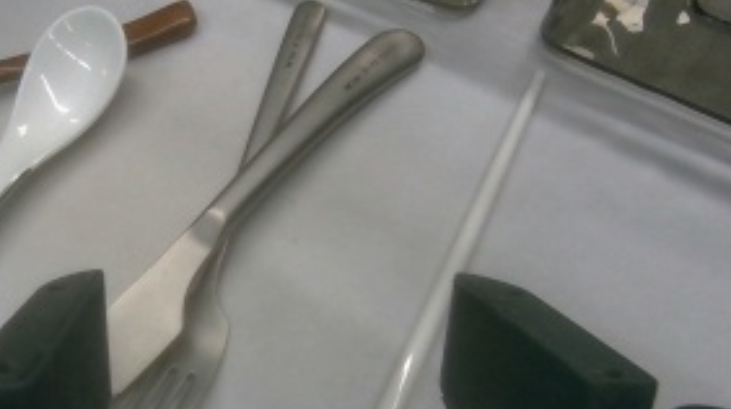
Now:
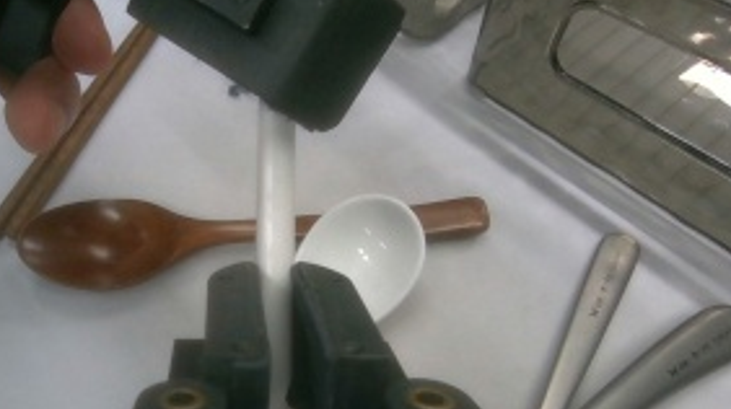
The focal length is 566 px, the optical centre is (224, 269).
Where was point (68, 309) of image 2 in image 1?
out of view
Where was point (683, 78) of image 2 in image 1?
out of view
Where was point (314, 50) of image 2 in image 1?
moved
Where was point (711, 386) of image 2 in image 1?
[391, 99]
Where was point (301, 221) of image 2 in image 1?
[29, 57]
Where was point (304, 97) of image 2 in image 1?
moved
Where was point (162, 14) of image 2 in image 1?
moved
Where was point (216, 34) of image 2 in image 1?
moved
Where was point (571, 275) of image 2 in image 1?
[273, 45]
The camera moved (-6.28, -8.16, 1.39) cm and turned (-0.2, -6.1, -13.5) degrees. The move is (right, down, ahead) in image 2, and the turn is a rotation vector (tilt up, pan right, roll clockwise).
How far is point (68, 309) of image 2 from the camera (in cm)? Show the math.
In image 1: out of view, so can't triangulate
Depth ≈ 22.7 cm
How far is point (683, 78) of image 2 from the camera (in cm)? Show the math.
In image 1: out of view, so can't triangulate
Depth ≈ 17.1 cm
